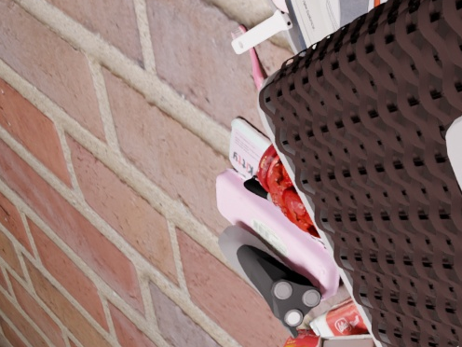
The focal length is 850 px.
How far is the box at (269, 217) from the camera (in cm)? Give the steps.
Edge pixels: (233, 119), (331, 296)
Physical span ≈ 23.6 cm
Apparent span = √((331 − 233)² + (296 − 119)²) = 202 px
Distance = focal length × physical span ÷ apparent span = 850 × 23.6 ÷ 202 = 99.3 cm
